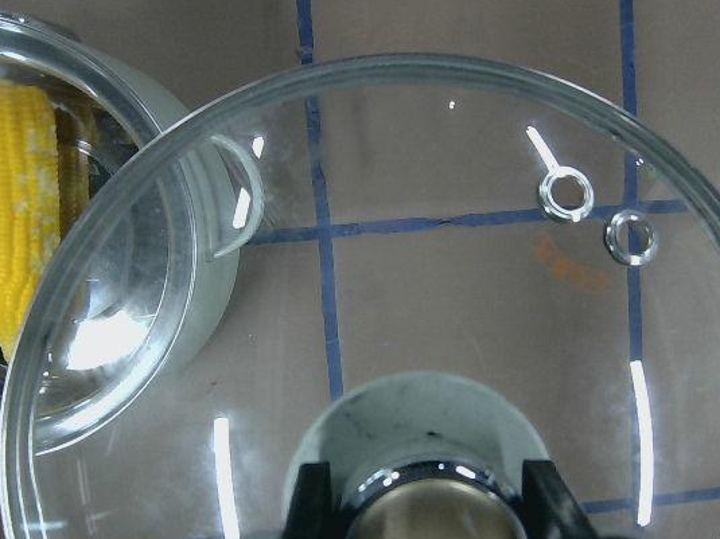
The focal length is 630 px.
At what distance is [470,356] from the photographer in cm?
48.2

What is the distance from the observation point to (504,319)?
479mm

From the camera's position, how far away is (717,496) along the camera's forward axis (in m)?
0.496

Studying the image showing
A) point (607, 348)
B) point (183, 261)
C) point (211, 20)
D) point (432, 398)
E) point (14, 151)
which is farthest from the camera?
point (607, 348)

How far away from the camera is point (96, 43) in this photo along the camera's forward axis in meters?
0.454

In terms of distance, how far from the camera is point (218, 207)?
14.39 inches

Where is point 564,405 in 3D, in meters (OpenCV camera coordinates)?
(0.161, 0.107, 0.487)

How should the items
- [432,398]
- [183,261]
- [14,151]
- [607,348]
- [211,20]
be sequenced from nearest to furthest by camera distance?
1. [432,398]
2. [183,261]
3. [14,151]
4. [211,20]
5. [607,348]

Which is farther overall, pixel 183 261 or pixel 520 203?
pixel 520 203

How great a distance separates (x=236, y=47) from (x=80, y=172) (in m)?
0.140

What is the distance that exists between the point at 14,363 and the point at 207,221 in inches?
7.07

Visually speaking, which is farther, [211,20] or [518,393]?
[518,393]

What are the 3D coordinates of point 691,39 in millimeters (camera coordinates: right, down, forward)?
(246, -171, 457)

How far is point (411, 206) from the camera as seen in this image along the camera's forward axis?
469 mm

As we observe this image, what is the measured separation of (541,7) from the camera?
454mm

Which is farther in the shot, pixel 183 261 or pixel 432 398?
pixel 183 261

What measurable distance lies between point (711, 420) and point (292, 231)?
1.187 feet

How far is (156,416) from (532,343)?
0.291 meters

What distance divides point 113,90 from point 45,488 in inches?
8.57

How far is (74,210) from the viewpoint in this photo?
1.391ft

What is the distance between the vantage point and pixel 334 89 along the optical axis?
18.6 cm

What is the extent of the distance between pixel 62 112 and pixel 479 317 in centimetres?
32.2

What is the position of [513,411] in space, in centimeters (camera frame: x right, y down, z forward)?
(3.8, 3.6, 15.5)
